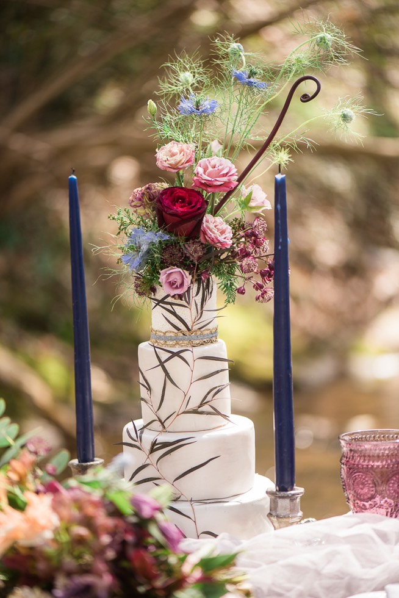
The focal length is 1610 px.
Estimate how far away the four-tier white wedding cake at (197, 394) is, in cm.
186.1
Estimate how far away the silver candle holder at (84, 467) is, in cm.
188.1
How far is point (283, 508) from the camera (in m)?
1.764
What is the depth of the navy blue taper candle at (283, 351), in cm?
176.9
